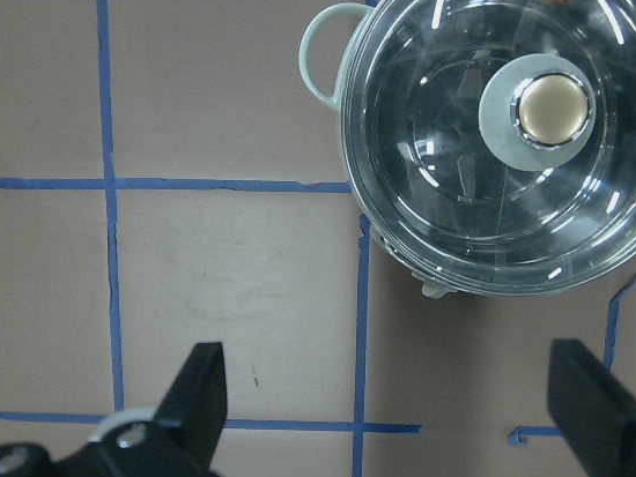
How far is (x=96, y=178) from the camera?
515 millimetres

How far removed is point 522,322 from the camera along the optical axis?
1.682 ft

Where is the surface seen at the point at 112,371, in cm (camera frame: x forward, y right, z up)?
(54.8, -20.2, -13.1)

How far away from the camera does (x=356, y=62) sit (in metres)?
0.353

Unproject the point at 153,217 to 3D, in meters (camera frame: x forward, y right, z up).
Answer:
(0.518, -0.155, 0.020)

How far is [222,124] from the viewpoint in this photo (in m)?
0.499

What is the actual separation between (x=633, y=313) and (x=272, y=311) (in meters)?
0.346

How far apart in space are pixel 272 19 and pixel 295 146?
11.4cm

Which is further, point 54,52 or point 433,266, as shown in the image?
point 54,52

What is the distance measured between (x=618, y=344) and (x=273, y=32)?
0.438 m

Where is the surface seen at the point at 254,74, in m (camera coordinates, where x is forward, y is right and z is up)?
(0.490, -0.057, 0.149)

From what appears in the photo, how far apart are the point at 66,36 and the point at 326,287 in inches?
12.94

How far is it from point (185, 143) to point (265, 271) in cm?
14.0

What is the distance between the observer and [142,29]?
0.489 meters

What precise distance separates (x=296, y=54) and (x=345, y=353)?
285mm

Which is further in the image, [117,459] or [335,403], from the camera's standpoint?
[335,403]

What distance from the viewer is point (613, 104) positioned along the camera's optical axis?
0.359 metres

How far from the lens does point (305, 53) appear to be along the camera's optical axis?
0.367 metres

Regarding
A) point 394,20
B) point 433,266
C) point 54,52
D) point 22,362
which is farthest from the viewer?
point 22,362

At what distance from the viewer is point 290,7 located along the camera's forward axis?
1.567 feet

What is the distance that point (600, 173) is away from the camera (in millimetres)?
369

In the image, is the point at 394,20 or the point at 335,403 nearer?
the point at 394,20

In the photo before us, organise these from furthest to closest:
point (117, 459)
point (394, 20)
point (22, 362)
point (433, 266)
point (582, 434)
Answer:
point (22, 362)
point (433, 266)
point (394, 20)
point (582, 434)
point (117, 459)
